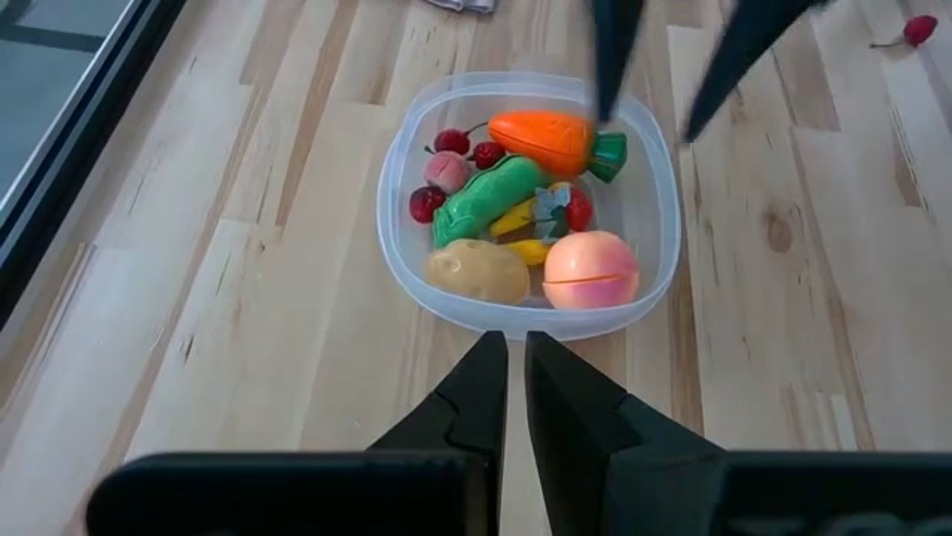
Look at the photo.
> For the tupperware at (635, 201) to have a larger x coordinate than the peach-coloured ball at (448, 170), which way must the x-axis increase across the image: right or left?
Right.
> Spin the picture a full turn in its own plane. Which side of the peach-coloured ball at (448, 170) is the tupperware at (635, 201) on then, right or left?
Right.
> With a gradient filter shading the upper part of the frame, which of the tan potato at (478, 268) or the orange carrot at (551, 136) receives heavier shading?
The orange carrot.
